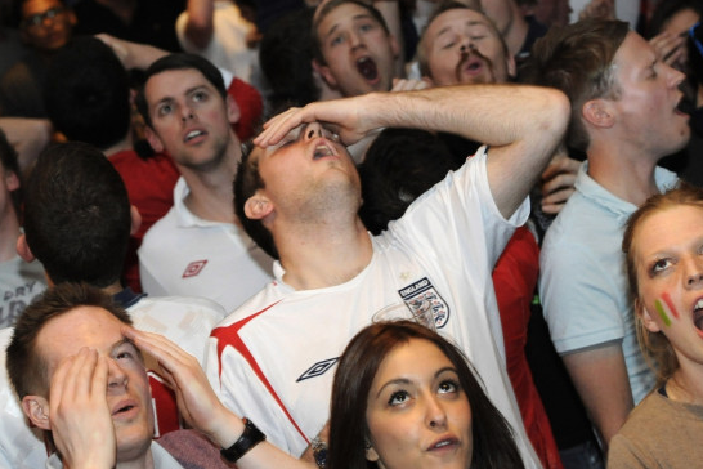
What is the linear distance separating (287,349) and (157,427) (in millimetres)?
554

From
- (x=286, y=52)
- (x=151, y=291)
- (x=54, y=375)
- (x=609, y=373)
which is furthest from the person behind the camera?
(x=286, y=52)

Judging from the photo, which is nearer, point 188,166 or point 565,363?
point 565,363

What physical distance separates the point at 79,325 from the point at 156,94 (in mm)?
1558

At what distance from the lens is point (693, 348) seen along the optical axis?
2.55 metres

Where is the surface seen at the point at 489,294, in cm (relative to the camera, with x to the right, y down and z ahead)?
(34, 15, 297)

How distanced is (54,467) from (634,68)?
1.96 m

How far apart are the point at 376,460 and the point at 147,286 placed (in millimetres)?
1589

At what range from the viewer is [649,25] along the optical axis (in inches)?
191

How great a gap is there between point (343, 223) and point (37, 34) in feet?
12.6

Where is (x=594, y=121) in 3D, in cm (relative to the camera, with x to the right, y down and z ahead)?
(69, -32, 346)

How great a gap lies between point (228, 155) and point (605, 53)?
1.33 meters

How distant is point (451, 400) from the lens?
2525 millimetres

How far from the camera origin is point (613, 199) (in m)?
3.30

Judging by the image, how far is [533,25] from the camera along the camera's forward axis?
16.4 ft

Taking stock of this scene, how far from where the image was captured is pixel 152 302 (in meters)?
3.27

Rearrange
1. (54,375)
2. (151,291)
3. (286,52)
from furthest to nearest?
1. (286,52)
2. (151,291)
3. (54,375)

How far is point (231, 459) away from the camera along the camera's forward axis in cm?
257

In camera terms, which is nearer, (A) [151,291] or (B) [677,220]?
(B) [677,220]

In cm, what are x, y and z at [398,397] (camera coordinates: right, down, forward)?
(10, 34, 252)

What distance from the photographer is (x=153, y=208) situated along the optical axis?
4.46 m

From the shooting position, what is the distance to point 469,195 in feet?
9.78
